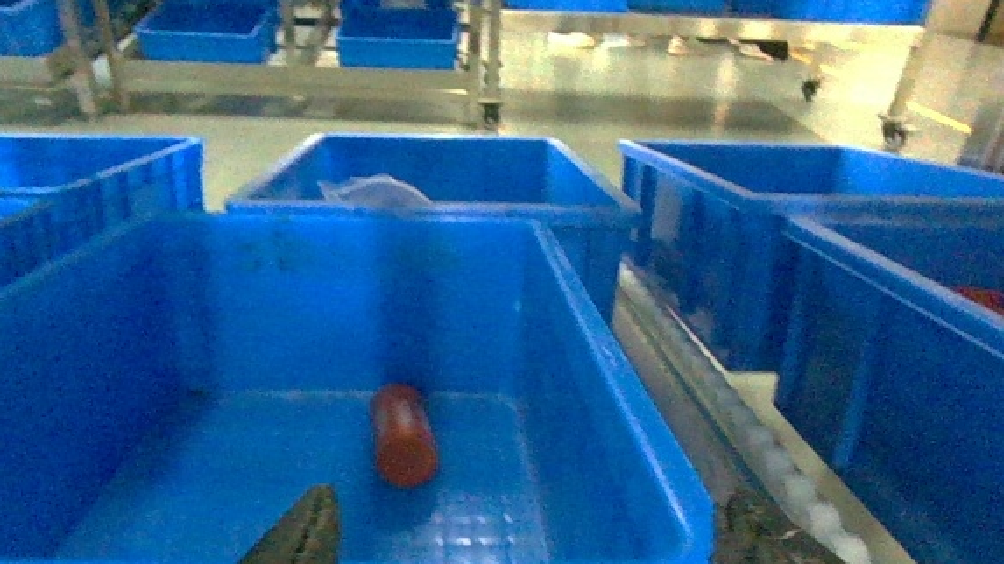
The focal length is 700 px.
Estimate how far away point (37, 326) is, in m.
0.404
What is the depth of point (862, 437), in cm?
50.3
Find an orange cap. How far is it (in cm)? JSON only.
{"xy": [403, 431], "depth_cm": 48.8}
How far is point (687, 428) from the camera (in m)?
0.569
